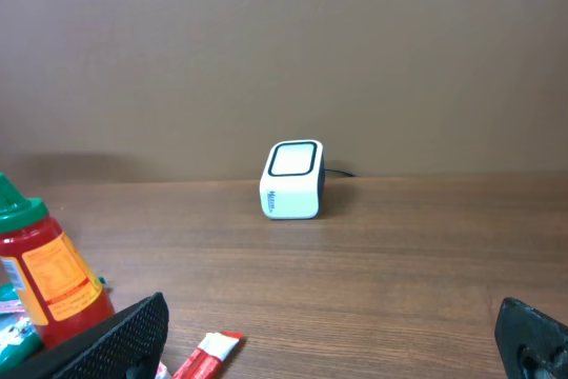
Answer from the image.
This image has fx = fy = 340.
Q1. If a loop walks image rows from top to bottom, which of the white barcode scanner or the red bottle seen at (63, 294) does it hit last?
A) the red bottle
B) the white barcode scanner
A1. A)

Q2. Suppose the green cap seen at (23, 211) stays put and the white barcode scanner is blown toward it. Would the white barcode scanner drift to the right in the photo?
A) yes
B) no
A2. B)

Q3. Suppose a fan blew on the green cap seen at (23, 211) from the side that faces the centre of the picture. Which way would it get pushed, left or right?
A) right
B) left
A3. B)

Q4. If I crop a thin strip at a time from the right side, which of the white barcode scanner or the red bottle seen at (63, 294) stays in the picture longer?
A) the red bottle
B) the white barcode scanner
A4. A)

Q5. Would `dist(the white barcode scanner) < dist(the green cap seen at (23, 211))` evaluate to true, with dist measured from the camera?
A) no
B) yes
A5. A)

